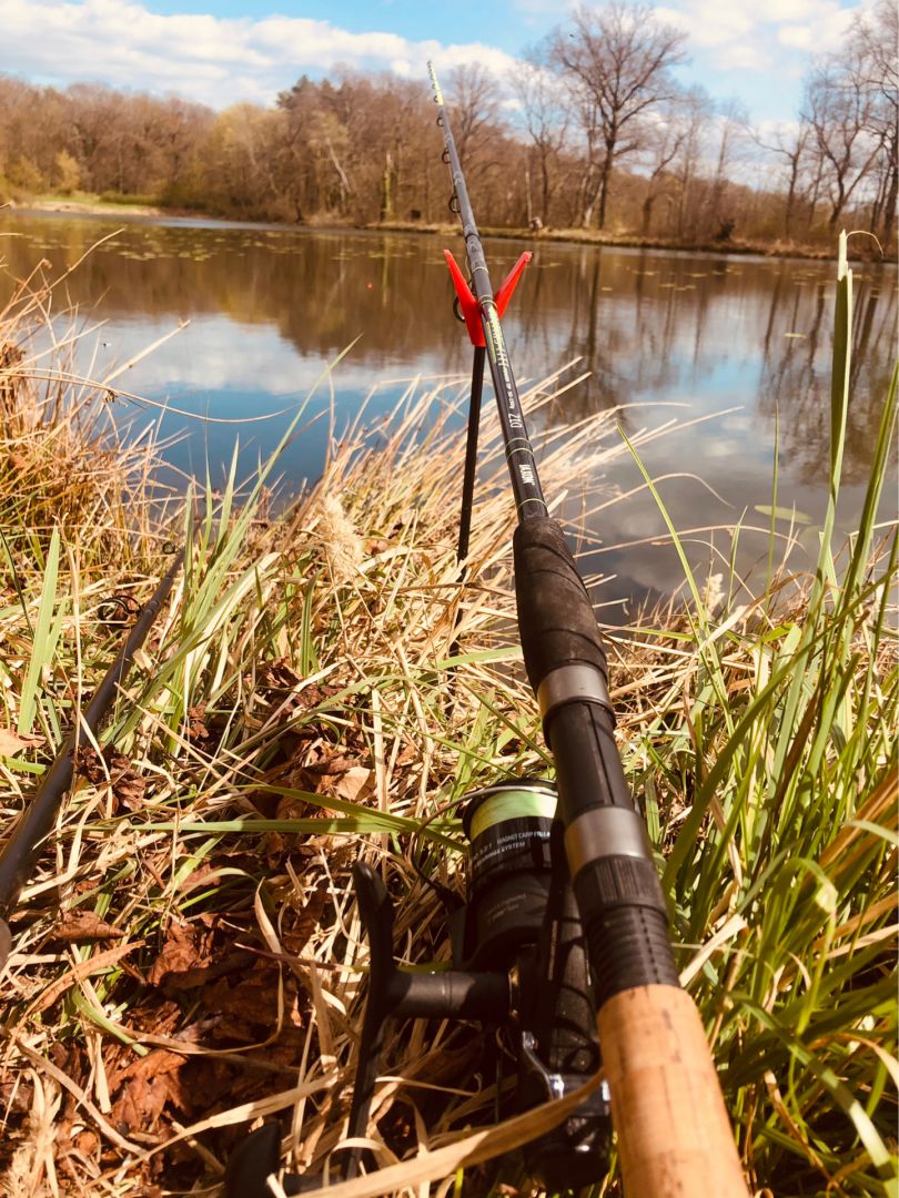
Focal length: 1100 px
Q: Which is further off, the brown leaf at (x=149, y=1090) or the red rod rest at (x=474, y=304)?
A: red rod rest
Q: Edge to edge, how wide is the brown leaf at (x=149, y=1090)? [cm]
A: 7.1
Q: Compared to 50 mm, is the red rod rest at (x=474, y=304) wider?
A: yes
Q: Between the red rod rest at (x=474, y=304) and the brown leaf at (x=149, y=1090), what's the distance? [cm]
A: 71.7
